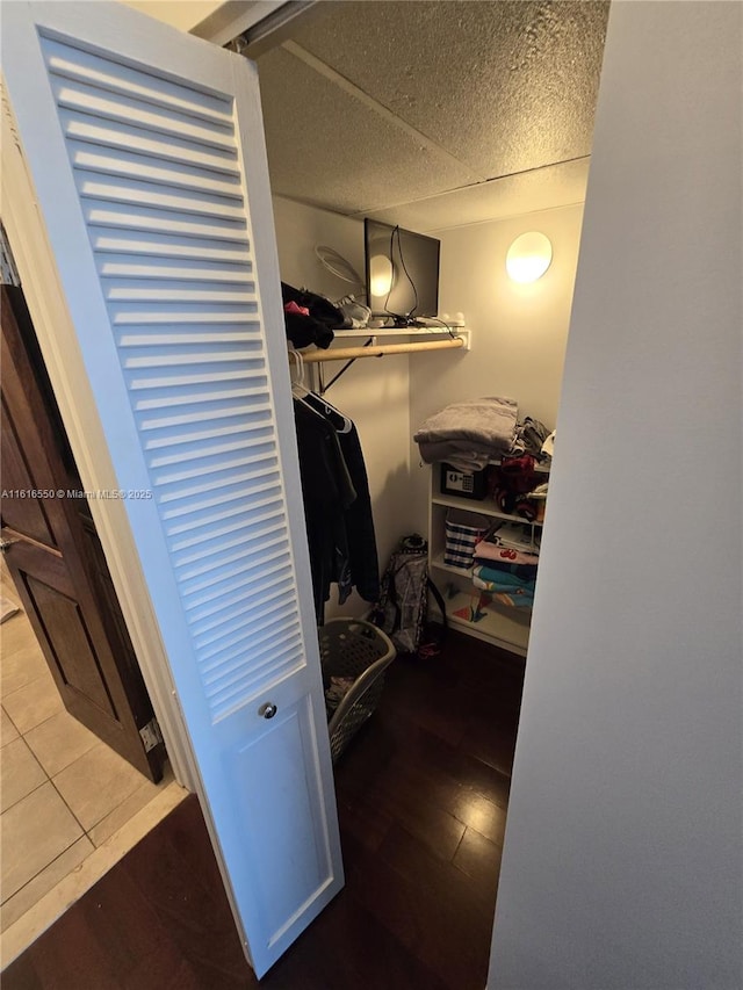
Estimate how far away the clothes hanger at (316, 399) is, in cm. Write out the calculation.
Edge pixels: (288, 342), (349, 432)
Actual size ≈ 37.0 cm
Size in the image = sqrt((349 - 288)^2 + (432 - 342)^2) = 109 px
Focal length ≈ 400 px
Distance = focal length * actual size / size in the image = 400 * 37.0 / 109 = 135.8 cm
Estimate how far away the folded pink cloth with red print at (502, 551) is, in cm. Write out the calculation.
Edge pixels: (474, 548), (538, 557)
Actual size ≈ 31.9 cm
Size in the image = sqrt((538 - 474)^2 + (557 - 548)^2) = 65 px
Distance = focal length * actual size / size in the image = 400 * 31.9 / 65 = 196.3 cm
